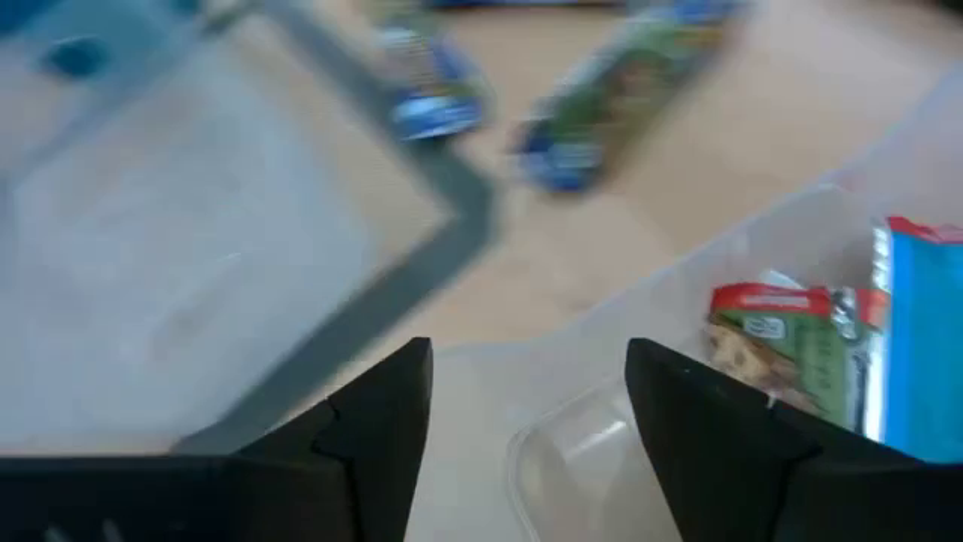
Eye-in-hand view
Does the blue bar at (918, 347) appear on the left or right relative to the tool tip? Answer in a sentence. The blue bar at (918, 347) is positioned to the gripper's right.
What lateral correction lines the TCP up with the tan-green bar at (775, 339)? Answer in a sentence. With respect to the gripper tips, the lateral displacement of the tan-green bar at (775, 339) is 0.064 m right.
Looking down the gripper's axis, how far ahead of the tips is the blue bar at (918, 347)? Answer in a sentence. Projected onto the approach axis, the distance from the fingertips to the blue bar at (918, 347) comes to 0.005 m.
what's the forward distance to the tan-green bar at (775, 339) from the fingertips along the gripper's pointing direction
Answer in a sentence. For the fingertips to be even with the tan-green bar at (775, 339), the arm must advance 0.014 m.
